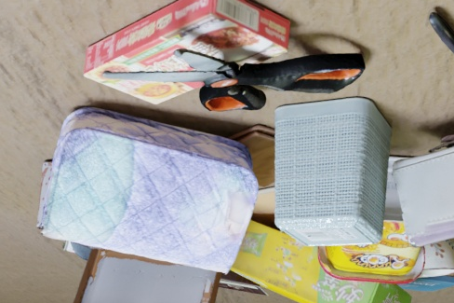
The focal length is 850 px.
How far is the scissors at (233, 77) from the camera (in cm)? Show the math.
Edges: (102, 76), (352, 82)
Physical size parallel to the image plane ≈ 18.0 cm
Size in pixels = √((352 − 102)² + (82 − 76)²) = 250 px
Distance from the camera = focal length × physical size / size in pixels = 850 × 18.0 / 250 = 61.2 cm
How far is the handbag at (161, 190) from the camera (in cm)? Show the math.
Edges: (48, 166), (253, 212)
Physical size parallel to the image plane ≈ 20.0 cm
Size in pixels = √((253 − 48)² + (212 − 166)²) = 210 px
Distance from the camera = focal length × physical size / size in pixels = 850 × 20.0 / 210 = 81.0 cm
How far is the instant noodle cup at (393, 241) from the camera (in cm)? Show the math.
Edges: (393, 157), (393, 284)
Physical size parallel to the image plane ≈ 13.3 cm
Size in pixels = 284 − 157 = 127 px
Distance from the camera = focal length × physical size / size in pixels = 850 × 13.3 / 127 = 89.0 cm
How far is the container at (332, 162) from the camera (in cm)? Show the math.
Edges: (332, 99), (332, 245)
Physical size parallel to the image plane ≈ 13.0 cm
Size in pixels = 245 − 99 = 146 px
Distance from the camera = focal length × physical size / size in pixels = 850 × 13.0 / 146 = 75.7 cm
